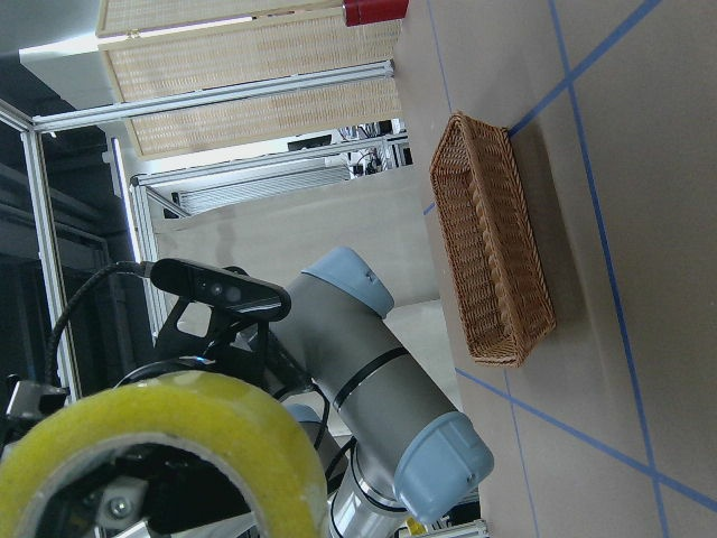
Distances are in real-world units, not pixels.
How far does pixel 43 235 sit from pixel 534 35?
3.806ft

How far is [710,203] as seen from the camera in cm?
36.5

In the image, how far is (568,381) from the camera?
25.67 inches

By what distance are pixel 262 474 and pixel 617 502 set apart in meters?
0.556

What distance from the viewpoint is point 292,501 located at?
0.562 ft

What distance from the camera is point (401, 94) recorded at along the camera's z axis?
50.59 inches

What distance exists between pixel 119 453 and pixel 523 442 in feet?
2.608

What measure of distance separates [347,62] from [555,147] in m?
1.354

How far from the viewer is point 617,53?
43.4cm

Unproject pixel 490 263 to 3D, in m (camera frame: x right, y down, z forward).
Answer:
(0.211, -0.005, 0.830)

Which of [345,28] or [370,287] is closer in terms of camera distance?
[370,287]

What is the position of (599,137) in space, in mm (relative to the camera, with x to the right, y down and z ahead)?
(226, -122, 484)

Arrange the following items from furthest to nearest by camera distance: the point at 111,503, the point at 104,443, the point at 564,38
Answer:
the point at 564,38 → the point at 111,503 → the point at 104,443

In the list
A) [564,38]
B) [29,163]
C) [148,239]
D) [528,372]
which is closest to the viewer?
[564,38]

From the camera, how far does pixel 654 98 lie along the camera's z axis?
0.401 meters

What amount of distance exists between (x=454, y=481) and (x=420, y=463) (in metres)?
0.026

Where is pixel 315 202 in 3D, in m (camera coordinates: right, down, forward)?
(-0.159, -0.238, 1.895)

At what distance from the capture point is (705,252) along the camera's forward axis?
38.1cm

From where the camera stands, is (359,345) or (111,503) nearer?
(111,503)

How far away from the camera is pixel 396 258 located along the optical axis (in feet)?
6.160

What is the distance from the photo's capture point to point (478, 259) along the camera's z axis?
0.853 metres

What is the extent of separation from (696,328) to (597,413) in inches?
8.60

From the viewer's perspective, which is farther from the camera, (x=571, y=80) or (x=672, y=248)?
(x=571, y=80)
